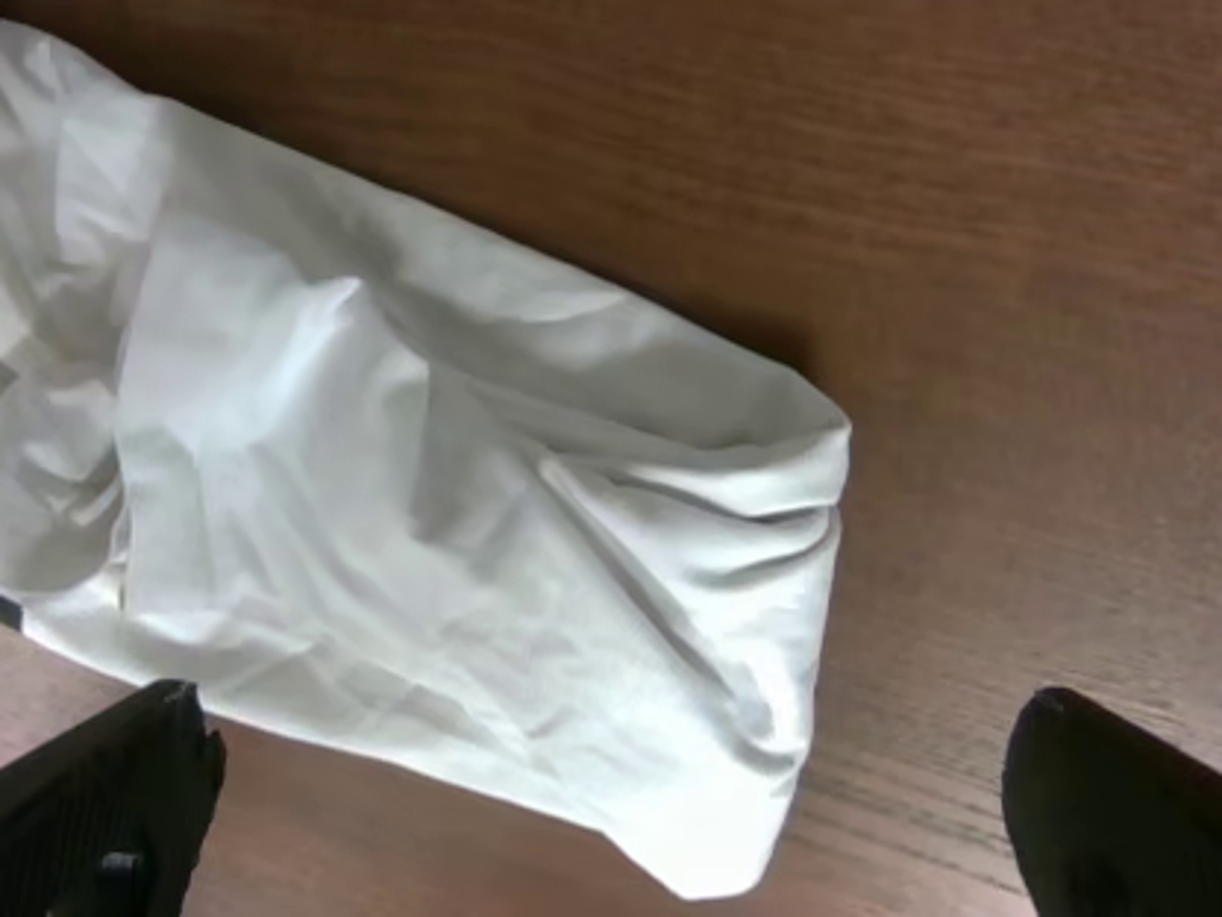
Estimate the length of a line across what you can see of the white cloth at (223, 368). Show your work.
Physical size ≈ 15.9 cm
Edge pixels: (118, 673), (298, 154)
Apparent size = sqrt((298 - 118)^2 + (673 - 154)^2) = 549 px
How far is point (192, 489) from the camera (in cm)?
26.1
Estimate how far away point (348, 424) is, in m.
0.254
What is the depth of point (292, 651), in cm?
27.2
